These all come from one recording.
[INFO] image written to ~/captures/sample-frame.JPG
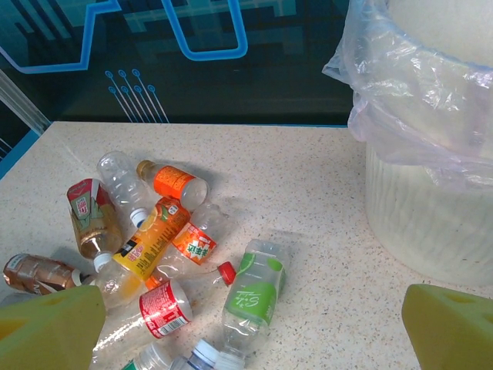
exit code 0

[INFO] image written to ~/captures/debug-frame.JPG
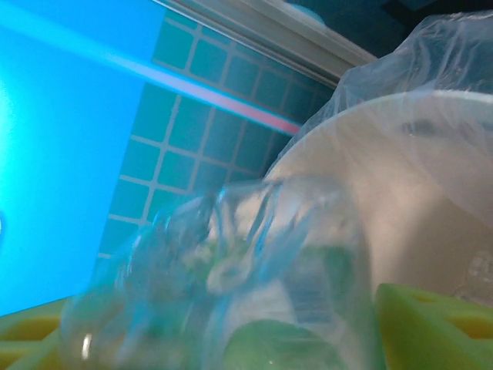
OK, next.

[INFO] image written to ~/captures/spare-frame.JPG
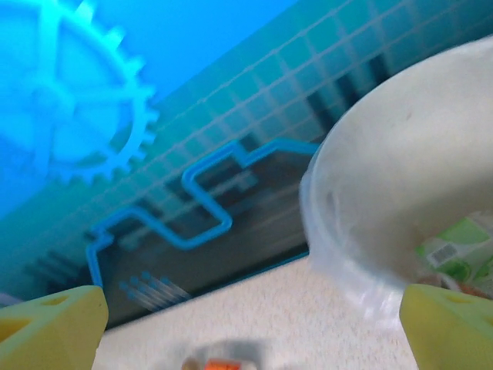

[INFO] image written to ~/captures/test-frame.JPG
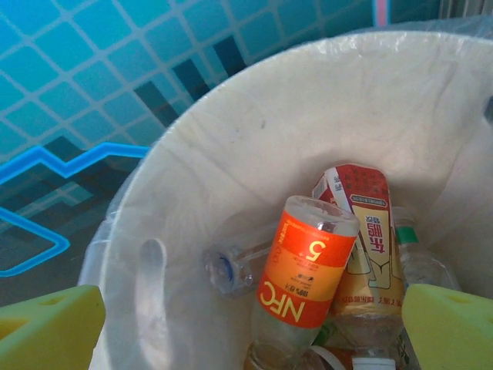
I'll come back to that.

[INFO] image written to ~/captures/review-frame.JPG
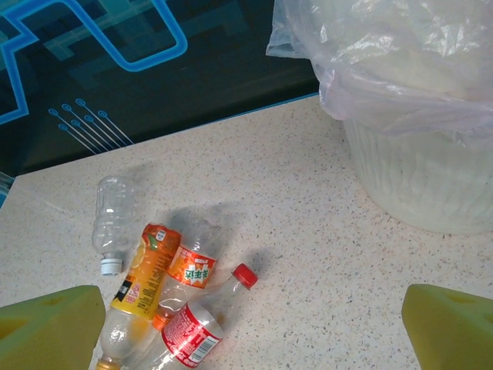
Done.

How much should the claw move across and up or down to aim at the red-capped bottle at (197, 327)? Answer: Left 2.3 inches / down 8.6 inches
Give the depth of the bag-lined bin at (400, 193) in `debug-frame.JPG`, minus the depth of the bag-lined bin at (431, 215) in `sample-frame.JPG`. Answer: -1.7 inches
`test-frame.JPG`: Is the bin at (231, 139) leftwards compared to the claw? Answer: Yes
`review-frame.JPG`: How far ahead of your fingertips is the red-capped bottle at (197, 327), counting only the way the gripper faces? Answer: 6.5 inches
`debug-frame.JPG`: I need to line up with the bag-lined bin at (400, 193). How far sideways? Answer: Right 4.5 inches
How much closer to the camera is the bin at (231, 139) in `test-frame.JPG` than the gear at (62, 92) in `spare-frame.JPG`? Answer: 5.3 inches
